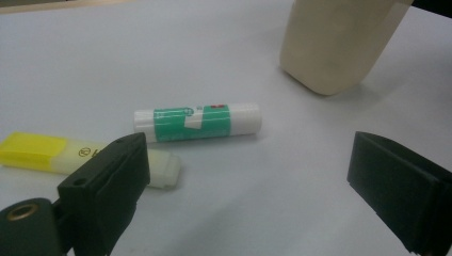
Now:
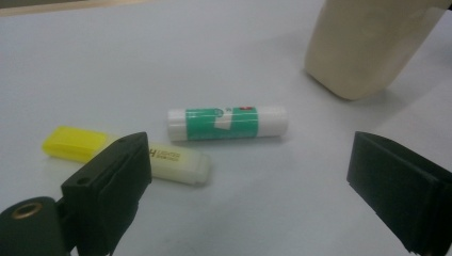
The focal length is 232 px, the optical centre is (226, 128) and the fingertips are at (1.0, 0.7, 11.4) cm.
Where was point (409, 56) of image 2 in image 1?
[380, 49]
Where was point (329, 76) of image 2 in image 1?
[304, 72]
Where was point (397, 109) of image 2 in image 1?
[373, 103]
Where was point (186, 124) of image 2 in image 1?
[154, 124]
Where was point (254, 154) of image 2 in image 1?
[228, 153]
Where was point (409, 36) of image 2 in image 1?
[378, 29]
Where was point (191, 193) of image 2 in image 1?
[160, 197]
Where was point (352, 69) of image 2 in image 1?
[326, 64]
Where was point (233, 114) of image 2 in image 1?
[204, 113]
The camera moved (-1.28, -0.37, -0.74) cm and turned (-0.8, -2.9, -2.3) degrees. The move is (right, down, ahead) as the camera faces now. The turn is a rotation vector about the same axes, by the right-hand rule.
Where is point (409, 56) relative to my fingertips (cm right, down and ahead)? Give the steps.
Match in image 1: (380, 49)
Lens distortion: small
Without the rotation = (380, 49) rotated by (0.8, 2.9, 2.3) degrees = (402, 49)
Parallax in x = 402 − 409 = -7 px, too small to triangulate
Depth by eye ≈ 22.4 cm
Right of the camera ≈ 17.9 cm
Down from the camera ≈ -7.1 cm
Offset = (right, down, depth) − fingertips = (17.9, -7.1, 22.4) − (1.0, 0.7, 11.4) = (16.9, -7.8, 11.0) cm
If I closed now, would that point be between the fingertips? no
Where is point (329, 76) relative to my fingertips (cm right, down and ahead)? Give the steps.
Match in image 1: (304, 72)
Lens distortion: small
Without the rotation = (304, 72) rotated by (0.8, 2.9, 2.3) degrees = (320, 71)
Parallax in x = 320 − 329 = -9 px, too small to triangulate
Depth by eye ≈ 23.8 cm
Right of the camera = (x − centre x) × depth ÷ focal length = (329 − 226) × 23.8 ÷ 232 = 10.6 cm
Down from the camera = (y − centre y) × depth ÷ focal length = (76 − 128) × 23.8 ÷ 232 = -5.3 cm
Offset = (right, down, depth) − fingertips = (10.6, -5.3, 23.8) − (1.0, 0.7, 11.4) = (9.6, -6.0, 12.4) cm
If I closed now, would that point be between the fingertips? no
